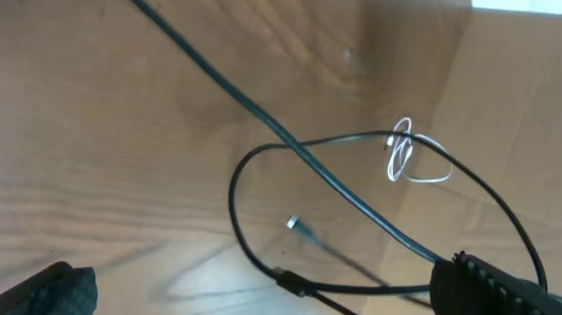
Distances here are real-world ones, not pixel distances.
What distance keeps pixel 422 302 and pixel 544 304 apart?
35.41 inches

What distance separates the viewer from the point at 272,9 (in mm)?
324

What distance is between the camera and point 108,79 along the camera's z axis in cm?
22.2

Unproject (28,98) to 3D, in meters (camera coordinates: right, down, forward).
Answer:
(-0.128, -0.030, 0.190)

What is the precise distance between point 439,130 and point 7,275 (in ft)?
2.85

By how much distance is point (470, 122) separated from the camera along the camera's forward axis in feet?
2.87

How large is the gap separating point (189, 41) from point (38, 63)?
0.10 m

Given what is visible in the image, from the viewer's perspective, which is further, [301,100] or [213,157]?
[301,100]

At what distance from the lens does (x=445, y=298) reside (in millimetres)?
104

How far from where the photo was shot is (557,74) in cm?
80.7

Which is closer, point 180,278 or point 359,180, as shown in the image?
point 180,278

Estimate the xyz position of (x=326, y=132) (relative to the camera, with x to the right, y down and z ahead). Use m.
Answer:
(0.056, -0.032, 0.487)

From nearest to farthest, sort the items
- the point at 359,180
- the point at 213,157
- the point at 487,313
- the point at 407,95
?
the point at 487,313 → the point at 213,157 → the point at 359,180 → the point at 407,95

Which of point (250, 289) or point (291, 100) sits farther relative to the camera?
point (250, 289)

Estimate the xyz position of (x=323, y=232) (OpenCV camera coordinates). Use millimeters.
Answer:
(61, 109, 584)

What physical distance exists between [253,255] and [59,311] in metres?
0.35

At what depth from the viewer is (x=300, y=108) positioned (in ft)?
1.36

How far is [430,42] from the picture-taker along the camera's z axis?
73.3 cm

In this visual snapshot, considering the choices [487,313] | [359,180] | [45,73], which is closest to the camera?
[487,313]

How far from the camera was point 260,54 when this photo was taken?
1.084 ft

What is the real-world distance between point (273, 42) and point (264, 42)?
14 millimetres

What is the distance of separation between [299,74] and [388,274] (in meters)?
0.68

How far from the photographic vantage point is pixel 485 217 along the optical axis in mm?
842
